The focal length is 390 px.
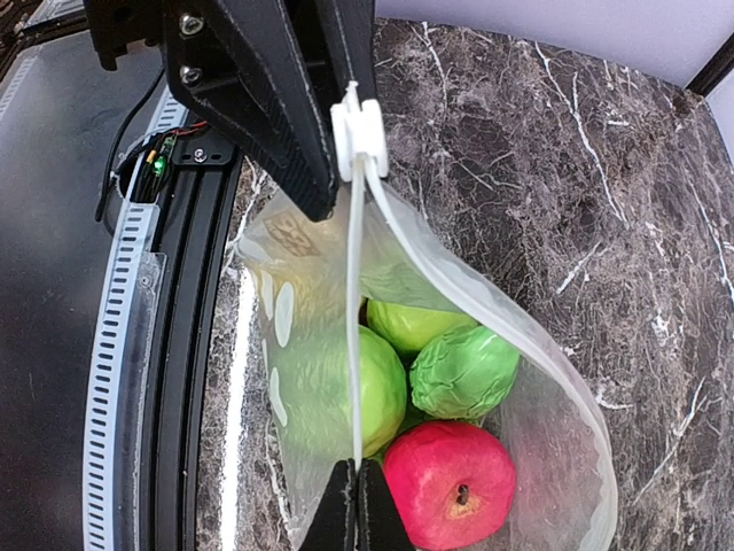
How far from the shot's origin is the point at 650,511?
0.28 metres

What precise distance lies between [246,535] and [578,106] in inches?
23.51

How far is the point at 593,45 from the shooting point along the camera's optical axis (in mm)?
447

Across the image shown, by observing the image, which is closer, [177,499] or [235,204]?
[177,499]

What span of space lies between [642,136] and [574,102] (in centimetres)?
11.1

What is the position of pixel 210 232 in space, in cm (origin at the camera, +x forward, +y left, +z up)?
(36.1, 14.1, 4.2)

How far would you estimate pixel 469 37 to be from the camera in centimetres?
44.4

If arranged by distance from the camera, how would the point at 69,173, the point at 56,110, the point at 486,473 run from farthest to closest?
the point at 56,110, the point at 69,173, the point at 486,473

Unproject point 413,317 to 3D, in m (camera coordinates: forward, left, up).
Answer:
(0.214, -0.031, -0.023)

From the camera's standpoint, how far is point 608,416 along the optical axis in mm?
311

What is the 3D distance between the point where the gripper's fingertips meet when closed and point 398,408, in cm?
11.0

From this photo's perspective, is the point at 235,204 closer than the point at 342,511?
No

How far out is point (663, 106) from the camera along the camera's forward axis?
16.79 inches

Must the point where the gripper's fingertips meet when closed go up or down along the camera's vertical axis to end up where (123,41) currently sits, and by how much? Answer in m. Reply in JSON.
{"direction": "up", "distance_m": 0.129}

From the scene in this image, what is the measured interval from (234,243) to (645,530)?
0.52 metres

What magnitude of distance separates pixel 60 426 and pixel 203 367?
0.593 feet

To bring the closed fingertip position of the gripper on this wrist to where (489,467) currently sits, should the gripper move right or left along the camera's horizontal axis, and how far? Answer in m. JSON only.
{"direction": "right", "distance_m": 0.075}

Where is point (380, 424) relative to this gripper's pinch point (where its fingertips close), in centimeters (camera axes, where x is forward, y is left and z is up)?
(9.6, -1.2, -2.3)

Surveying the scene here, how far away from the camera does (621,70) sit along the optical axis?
0.44 meters

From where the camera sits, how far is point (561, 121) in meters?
0.41

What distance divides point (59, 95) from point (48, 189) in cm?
17.5

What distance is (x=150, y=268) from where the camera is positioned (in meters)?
0.34

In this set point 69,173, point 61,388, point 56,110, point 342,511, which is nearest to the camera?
point 342,511

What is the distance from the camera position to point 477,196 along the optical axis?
373mm

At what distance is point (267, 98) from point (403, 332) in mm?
160

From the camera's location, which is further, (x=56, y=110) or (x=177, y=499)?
(x=56, y=110)

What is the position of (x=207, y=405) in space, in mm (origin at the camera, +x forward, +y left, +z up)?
(314, 131, -113)
